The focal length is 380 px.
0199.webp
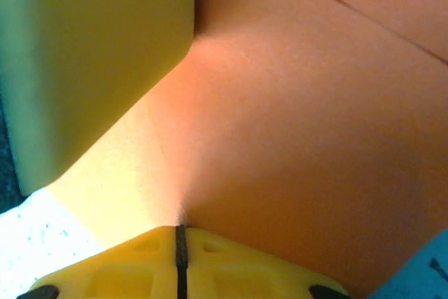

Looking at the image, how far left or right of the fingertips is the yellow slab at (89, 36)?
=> left: 1.2 cm
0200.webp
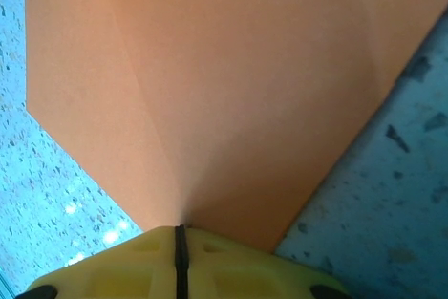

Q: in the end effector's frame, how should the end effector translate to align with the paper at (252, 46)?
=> right: 1.1 cm / up: 5.3 cm
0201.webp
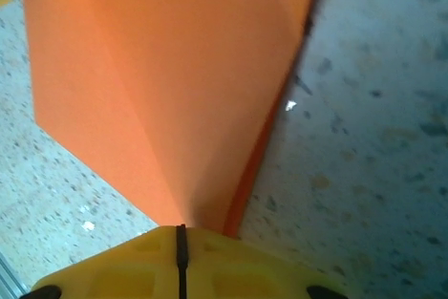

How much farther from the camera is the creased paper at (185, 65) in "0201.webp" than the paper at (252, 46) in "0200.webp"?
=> 2.0 cm
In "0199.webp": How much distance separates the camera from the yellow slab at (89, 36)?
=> 4.6 cm
